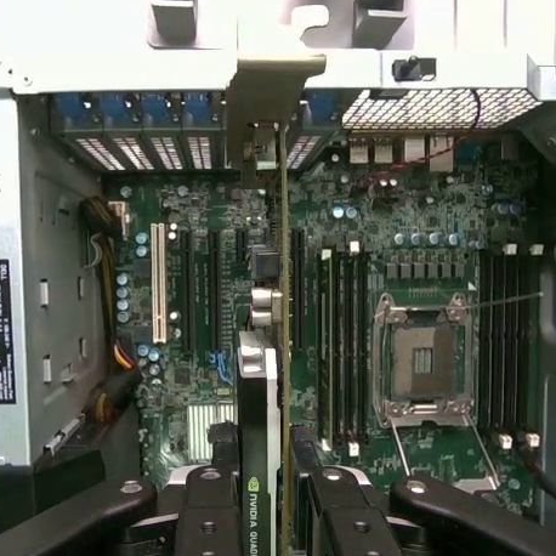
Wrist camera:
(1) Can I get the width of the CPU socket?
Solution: Roughly 78 millimeters.
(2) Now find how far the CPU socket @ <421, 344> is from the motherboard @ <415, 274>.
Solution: Roughly 53 millimeters.
